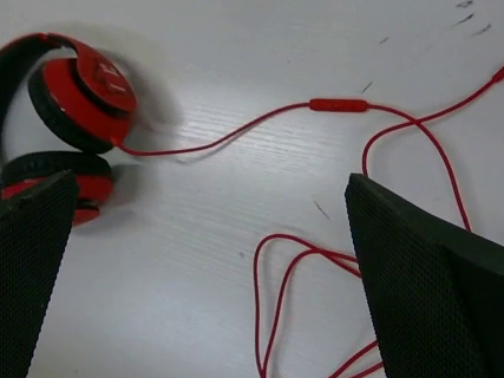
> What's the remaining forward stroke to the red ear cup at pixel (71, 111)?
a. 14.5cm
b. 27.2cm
a
